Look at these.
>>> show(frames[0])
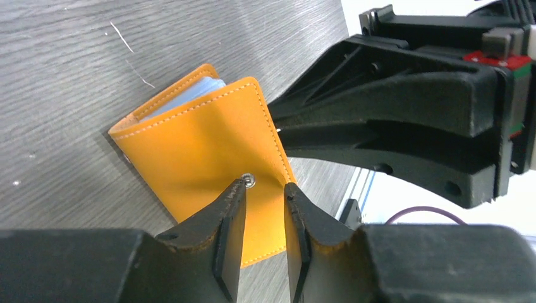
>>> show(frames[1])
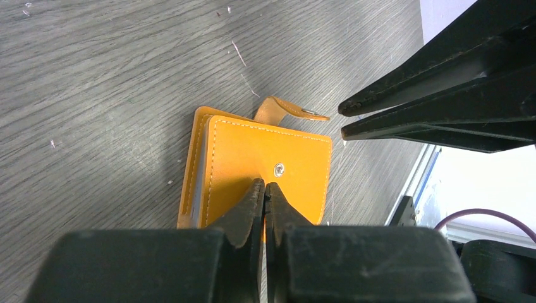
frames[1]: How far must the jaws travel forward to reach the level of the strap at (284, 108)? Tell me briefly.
2 inches along the approach axis.

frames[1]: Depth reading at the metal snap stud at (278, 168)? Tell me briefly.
6 inches from the camera.

